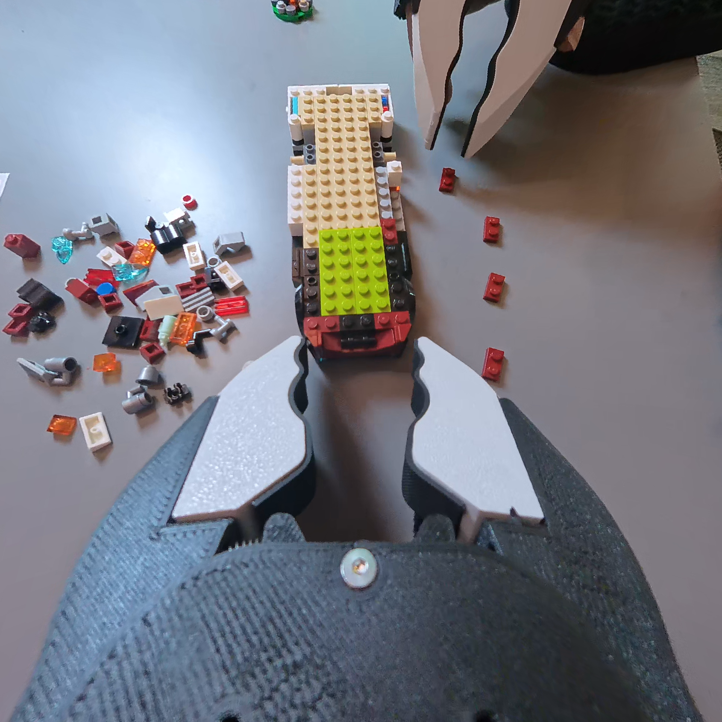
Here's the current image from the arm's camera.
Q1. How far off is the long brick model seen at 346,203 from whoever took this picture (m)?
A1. 0.164

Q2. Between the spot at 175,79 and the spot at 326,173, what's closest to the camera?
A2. spot at 326,173

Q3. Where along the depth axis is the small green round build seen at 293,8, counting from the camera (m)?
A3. 0.236

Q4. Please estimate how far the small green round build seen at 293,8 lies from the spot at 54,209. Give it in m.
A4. 0.233

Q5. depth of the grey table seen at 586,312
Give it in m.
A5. 0.167

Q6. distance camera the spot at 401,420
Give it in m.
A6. 0.147

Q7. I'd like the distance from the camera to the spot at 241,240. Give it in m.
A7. 0.169

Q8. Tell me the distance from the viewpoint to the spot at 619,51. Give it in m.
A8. 0.218

